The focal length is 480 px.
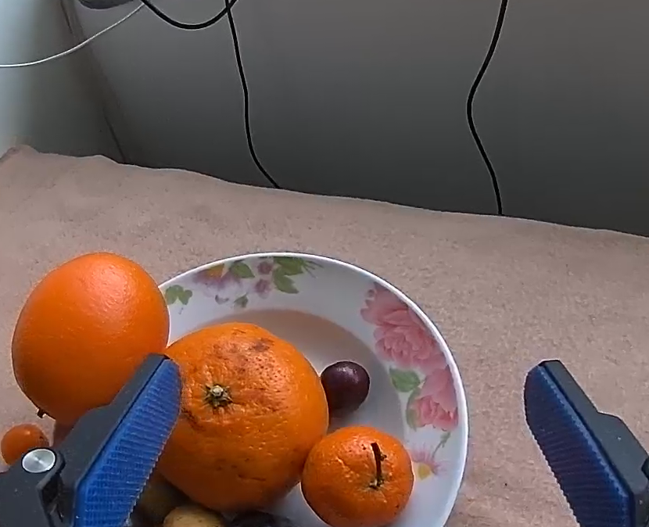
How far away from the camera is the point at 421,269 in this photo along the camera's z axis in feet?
0.853

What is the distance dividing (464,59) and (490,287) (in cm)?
20.1

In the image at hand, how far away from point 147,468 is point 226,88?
43.6 cm

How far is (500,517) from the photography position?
0.537ft

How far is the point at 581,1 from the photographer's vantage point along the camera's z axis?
27.2 centimetres

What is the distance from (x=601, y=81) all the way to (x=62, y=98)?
60.3 cm

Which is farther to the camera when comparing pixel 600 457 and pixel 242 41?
pixel 242 41

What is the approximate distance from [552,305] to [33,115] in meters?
0.583

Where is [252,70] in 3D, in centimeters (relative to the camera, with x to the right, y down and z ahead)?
(-7.0, -18.3, 43.1)

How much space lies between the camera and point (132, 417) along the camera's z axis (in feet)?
0.298

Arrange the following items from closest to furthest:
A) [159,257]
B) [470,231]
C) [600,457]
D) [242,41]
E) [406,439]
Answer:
[600,457]
[406,439]
[470,231]
[159,257]
[242,41]

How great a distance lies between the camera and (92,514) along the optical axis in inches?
2.68

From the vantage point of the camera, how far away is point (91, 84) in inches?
22.24

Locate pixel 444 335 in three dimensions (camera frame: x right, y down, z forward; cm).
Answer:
(5.8, 3.6, 22.9)

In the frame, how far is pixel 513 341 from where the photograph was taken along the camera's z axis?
0.219m

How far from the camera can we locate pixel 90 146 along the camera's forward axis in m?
0.594

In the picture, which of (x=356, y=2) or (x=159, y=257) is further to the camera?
(x=356, y=2)

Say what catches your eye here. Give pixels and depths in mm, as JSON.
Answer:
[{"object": "pink cloth", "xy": [621, 318], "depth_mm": 212}, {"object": "reddish plum", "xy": [345, 385], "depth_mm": 193}, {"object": "stem", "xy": [378, 470], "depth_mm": 141}, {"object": "big orange", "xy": [91, 338], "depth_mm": 163}]
